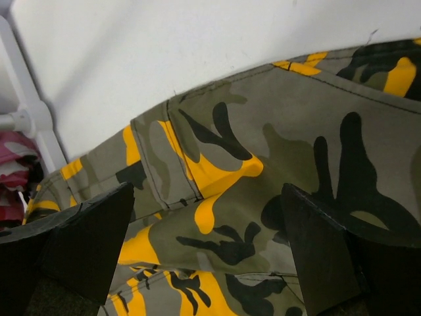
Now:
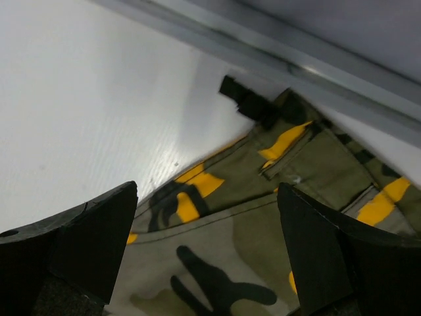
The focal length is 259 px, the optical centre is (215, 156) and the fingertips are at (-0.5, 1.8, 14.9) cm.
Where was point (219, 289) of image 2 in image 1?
[356, 185]
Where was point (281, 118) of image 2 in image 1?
out of view
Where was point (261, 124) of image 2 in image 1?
out of view
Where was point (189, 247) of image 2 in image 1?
[362, 120]
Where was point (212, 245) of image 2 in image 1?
[389, 136]
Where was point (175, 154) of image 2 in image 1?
out of view
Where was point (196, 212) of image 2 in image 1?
[406, 88]
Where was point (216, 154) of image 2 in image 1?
out of view
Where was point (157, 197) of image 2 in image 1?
[374, 48]
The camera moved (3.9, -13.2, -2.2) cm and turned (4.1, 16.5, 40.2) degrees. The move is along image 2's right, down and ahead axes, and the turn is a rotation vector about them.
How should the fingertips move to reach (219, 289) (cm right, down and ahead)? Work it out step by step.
Match in image 1: (356, 185)
Lens distortion: small
Without the rotation = (356, 185) rotated by (-4.1, -16.5, -40.2) degrees = (268, 134)
Disparity in y = 134 - 289 = -155 px
Pixels from centre = 134 - 156 = -22 px
Depth = (focal length * move down - pixels from centre * move ahead) / disparity = (259 * (-13.2) - (-22) * (-2.2)) / (-155) = (-3418.8 - 48.4) / (-155) = -3467.2 / (-155) = 22.4 cm
Right of the camera = (x - centre x) * depth / focal length = (219 - 215) * 22.4 / 259 = 0.3 cm
Down from the camera = (y - centre y) * depth / focal length = (289 - 156) * 22.4 / 259 = 11.5 cm
Offset = (right, down, depth) - fingertips = (0.3, 11.5, 22.4) - (-0.5, 1.8, 14.9) = (0.8, 9.7, 7.5) cm
Is that point where the fingertips would close? no
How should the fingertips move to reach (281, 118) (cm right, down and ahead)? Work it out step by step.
Match in image 1: out of view, so can't triangulate
Depth by eye ≈ 19.2 cm
Right of the camera = (x - centre x) * depth / focal length = (281 - 215) * 19.2 / 259 = 4.9 cm
Down from the camera = (y - centre y) * depth / focal length = (118 - 156) * 19.2 / 259 = -2.8 cm
Offset = (right, down, depth) - fingertips = (4.9, -2.8, 19.2) - (-0.5, 1.8, 14.9) = (5.4, -4.6, 4.3) cm
Is that point where the fingertips would close? no
